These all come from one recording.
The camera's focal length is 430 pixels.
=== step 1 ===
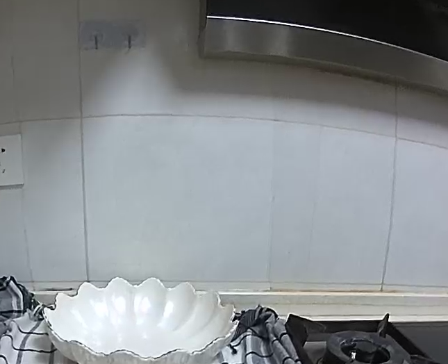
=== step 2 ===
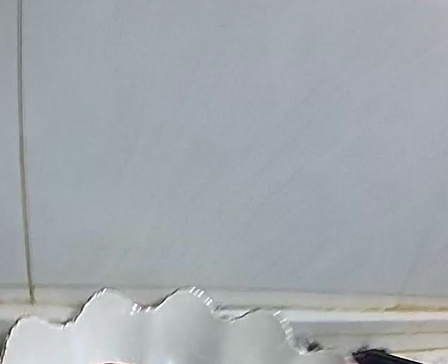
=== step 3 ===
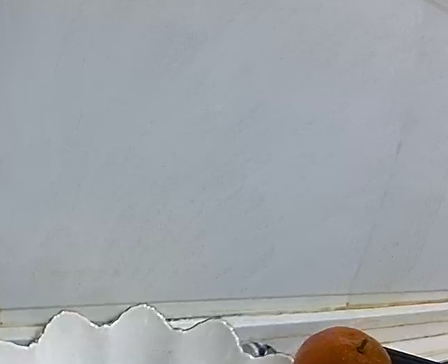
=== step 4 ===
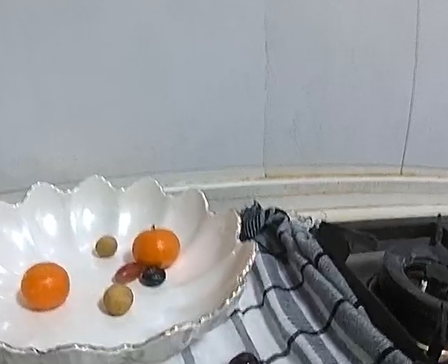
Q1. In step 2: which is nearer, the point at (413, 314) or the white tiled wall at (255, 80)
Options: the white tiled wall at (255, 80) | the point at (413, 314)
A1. the white tiled wall at (255, 80)

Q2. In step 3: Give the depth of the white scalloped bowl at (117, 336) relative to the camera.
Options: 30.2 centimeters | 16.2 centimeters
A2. 30.2 centimeters

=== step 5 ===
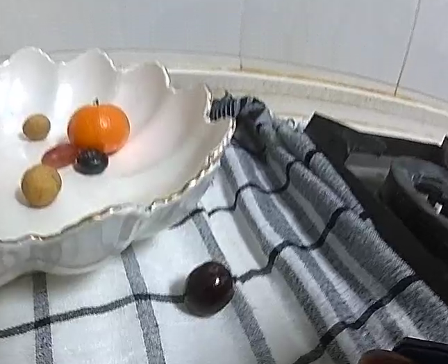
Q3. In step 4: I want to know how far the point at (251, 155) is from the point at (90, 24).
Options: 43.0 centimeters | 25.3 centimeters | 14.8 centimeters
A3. 25.3 centimeters

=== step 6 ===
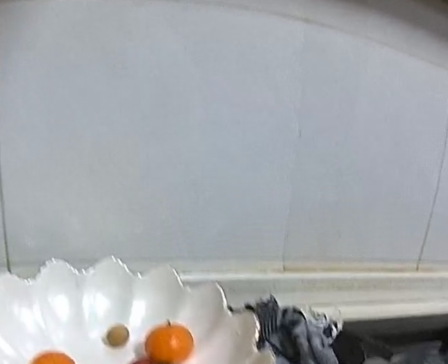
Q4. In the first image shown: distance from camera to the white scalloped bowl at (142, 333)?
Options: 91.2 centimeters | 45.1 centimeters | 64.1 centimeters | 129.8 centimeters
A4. 64.1 centimeters

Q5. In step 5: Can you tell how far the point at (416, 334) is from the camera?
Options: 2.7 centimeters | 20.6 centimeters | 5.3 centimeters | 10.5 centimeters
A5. 20.6 centimeters

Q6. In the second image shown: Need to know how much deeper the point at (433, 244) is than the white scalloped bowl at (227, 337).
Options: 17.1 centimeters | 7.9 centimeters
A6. 7.9 centimeters

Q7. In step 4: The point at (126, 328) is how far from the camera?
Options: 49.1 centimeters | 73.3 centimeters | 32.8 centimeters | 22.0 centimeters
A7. 32.8 centimeters

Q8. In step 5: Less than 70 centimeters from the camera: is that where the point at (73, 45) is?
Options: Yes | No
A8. Yes

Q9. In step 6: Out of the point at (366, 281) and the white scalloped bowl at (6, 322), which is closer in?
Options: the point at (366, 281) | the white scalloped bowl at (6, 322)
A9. the white scalloped bowl at (6, 322)

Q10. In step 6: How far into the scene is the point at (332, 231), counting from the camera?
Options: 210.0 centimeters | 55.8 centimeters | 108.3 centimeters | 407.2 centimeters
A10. 55.8 centimeters

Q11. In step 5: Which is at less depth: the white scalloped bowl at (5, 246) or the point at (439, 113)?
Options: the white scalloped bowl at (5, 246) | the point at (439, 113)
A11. the white scalloped bowl at (5, 246)

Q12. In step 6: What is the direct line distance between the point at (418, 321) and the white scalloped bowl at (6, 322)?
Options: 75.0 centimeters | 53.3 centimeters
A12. 53.3 centimeters

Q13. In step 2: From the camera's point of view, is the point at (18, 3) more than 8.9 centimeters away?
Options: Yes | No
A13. Yes

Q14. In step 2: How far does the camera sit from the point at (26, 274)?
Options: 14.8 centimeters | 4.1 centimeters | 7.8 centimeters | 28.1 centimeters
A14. 28.1 centimeters

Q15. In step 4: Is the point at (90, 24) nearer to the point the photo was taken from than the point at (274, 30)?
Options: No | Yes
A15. Yes

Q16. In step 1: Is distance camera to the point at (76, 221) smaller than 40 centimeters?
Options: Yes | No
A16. No

